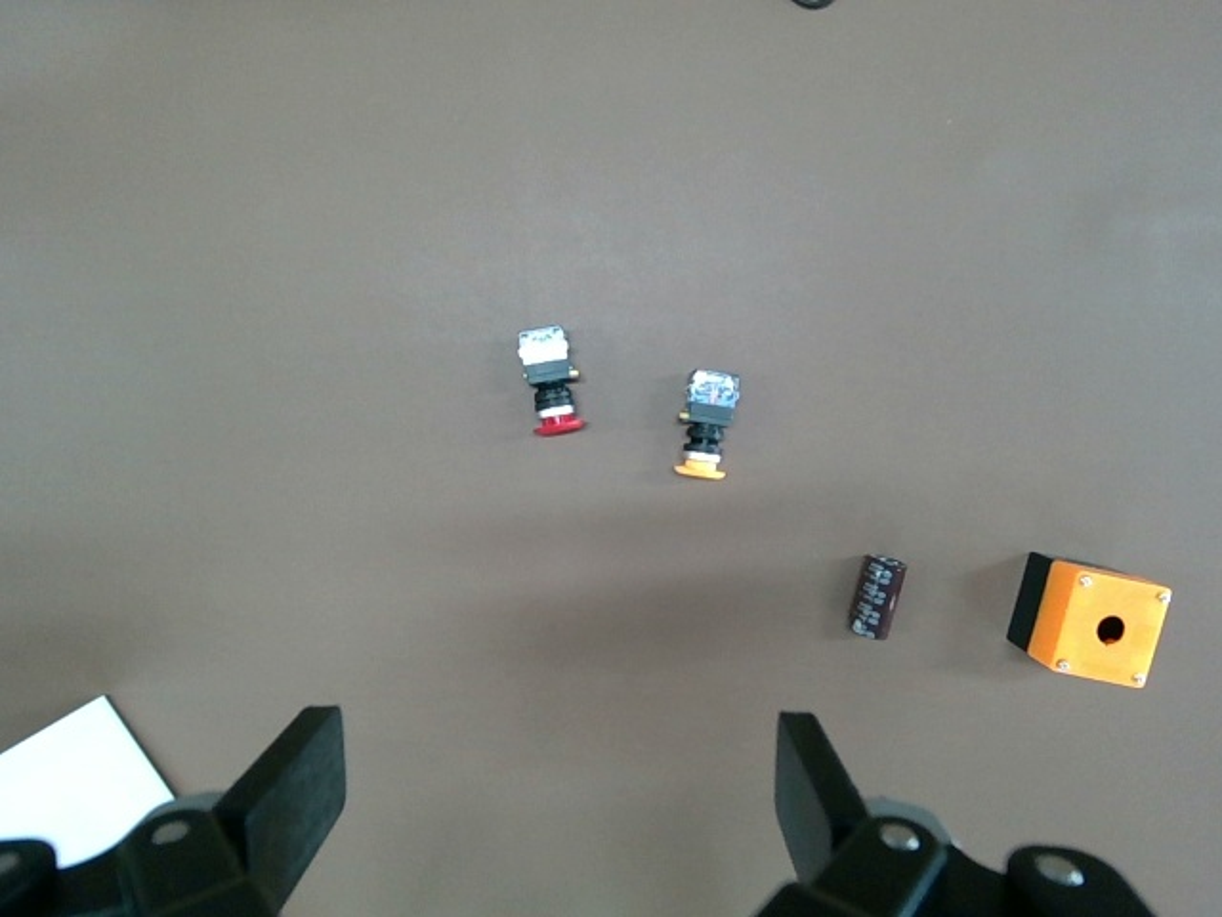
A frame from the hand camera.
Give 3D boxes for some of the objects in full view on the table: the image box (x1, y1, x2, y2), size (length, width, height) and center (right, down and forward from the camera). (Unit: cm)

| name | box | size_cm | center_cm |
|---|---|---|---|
| yellow push button switch | [1006, 552, 1170, 688] | [8.0, 7.5, 6.7] | [36.0, 11.8, 55.9] |
| black cylindrical capacitor | [850, 556, 907, 640] | [6.3, 2.8, 2.9] | [20.7, 10.7, 57.8] |

